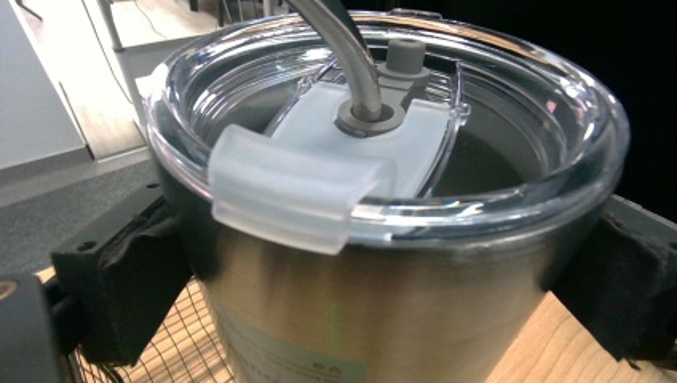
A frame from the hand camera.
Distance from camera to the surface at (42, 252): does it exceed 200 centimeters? no
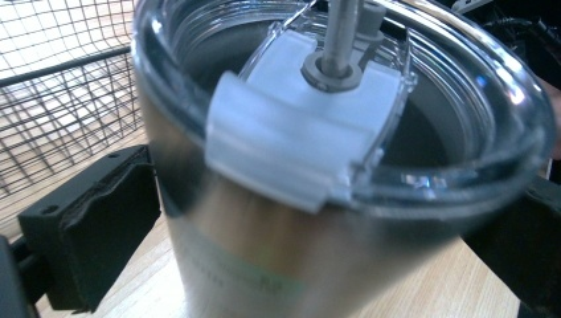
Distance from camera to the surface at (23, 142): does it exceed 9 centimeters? yes
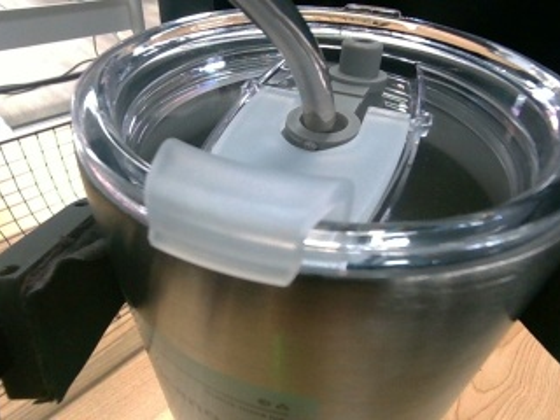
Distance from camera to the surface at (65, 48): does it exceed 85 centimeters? yes
